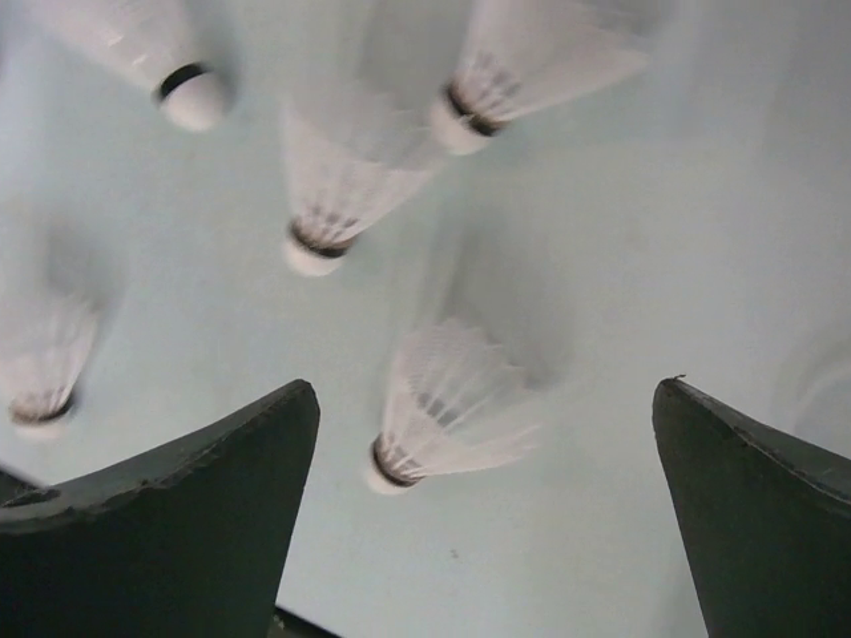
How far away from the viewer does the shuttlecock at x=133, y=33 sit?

245 millimeters

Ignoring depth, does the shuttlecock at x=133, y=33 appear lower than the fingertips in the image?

no

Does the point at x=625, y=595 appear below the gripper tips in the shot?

yes

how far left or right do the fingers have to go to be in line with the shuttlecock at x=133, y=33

151 millimeters left

